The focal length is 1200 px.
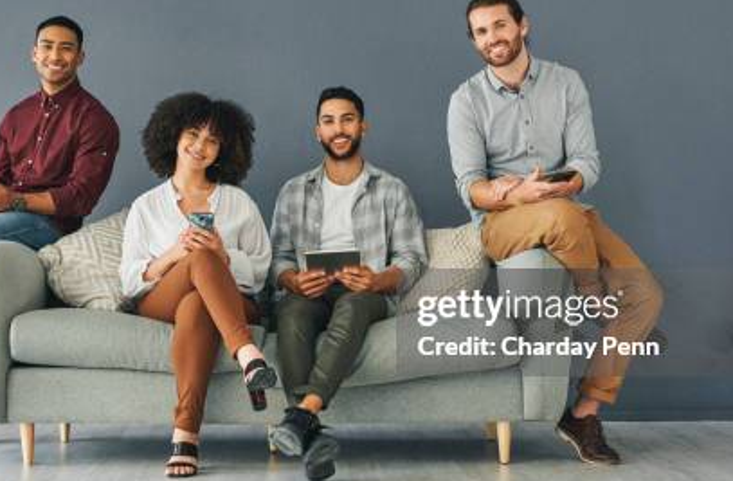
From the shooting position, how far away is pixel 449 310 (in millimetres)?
3562

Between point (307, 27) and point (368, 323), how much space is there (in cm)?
142

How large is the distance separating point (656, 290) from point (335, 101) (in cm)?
115

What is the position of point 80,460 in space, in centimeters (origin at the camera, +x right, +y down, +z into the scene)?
(-86, 66, 356)

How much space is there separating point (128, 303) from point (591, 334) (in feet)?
4.74

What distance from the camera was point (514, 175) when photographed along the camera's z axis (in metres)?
3.77

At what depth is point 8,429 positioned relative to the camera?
4.07 metres

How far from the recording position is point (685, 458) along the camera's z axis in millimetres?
3636

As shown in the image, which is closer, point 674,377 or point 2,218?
point 2,218

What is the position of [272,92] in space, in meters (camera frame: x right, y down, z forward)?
(-0.35, -0.55, 4.41)

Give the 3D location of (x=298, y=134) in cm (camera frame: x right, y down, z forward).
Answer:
(-25, -39, 440)

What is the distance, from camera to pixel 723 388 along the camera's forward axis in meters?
4.47

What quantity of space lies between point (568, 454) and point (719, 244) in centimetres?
121

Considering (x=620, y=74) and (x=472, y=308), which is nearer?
(x=472, y=308)

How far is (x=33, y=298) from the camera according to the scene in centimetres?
359

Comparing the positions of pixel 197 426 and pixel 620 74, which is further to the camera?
pixel 620 74

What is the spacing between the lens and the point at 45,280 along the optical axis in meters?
3.68

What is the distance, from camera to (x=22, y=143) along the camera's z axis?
13.0 ft

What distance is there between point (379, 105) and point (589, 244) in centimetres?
117

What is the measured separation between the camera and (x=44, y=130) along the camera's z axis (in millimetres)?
3950

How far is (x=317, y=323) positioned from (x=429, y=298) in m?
0.40
